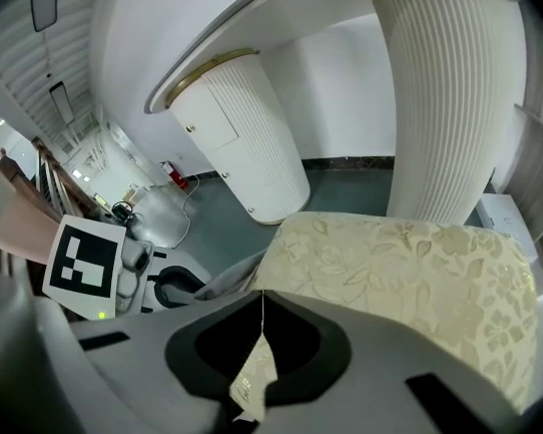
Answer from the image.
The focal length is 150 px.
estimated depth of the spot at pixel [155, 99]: 324 millimetres.
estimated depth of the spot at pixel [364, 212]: 640 millimetres.
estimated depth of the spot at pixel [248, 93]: 404 millimetres.
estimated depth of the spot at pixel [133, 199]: 3219 millimetres.
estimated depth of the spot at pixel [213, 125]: 439 millimetres.
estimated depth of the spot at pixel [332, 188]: 816 millimetres.
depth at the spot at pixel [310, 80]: 558 millimetres.
